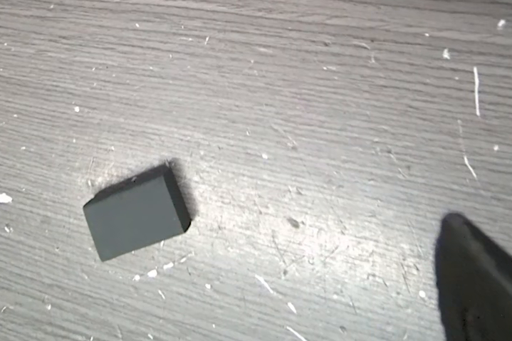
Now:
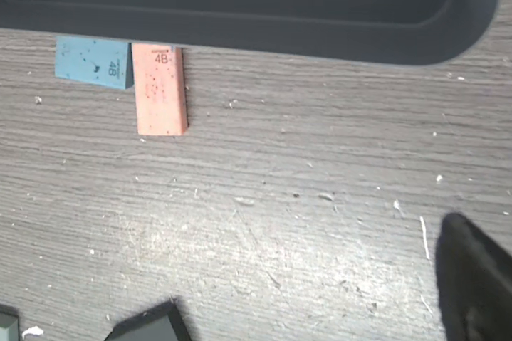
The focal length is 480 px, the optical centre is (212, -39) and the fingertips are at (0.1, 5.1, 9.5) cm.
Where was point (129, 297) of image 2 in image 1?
[116, 160]
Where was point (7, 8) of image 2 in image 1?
out of view
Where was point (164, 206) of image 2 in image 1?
[168, 56]
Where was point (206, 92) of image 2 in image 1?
out of view
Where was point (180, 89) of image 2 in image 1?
out of view
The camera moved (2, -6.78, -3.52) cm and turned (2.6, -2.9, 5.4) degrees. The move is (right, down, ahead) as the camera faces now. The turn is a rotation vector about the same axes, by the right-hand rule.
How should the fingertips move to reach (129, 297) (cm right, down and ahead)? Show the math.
Match in image 1: (116, 160)
Lens distortion: small, but non-square pixels can throw off triangulation
Estimated depth ≈ 25.5 cm
Right of the camera ≈ -4.4 cm
Down from the camera ≈ 16.6 cm
From the fingertips = (right, down, depth) - fingertips = (-4.4, 16.6, 25.5) - (0.1, 5.1, 9.5) = (-4.5, 11.5, 16.0) cm
Between the fingers? no
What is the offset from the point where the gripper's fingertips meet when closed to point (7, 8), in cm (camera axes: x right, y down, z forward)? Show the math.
Match in image 1: out of view, so can't triangulate
Estimated depth ≈ 26.9 cm
Right of the camera ≈ -11.5 cm
Down from the camera ≈ 2.4 cm
From the fingertips = (right, down, depth) - fingertips = (-11.5, 2.4, 26.9) - (0.1, 5.1, 9.5) = (-11.6, -2.7, 17.4) cm
Between the fingers? no
